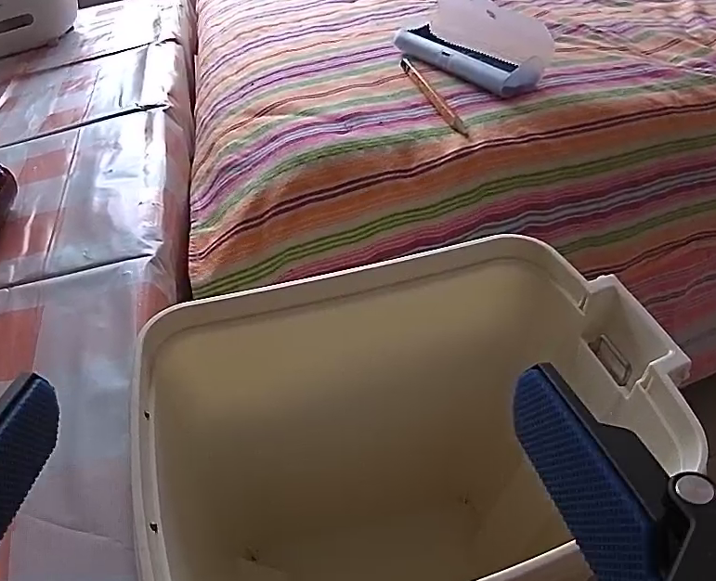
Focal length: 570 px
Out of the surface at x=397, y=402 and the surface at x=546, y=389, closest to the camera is the surface at x=546, y=389.
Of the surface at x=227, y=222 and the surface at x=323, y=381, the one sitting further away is the surface at x=227, y=222.
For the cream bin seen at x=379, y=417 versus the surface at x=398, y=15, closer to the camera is the cream bin seen at x=379, y=417.
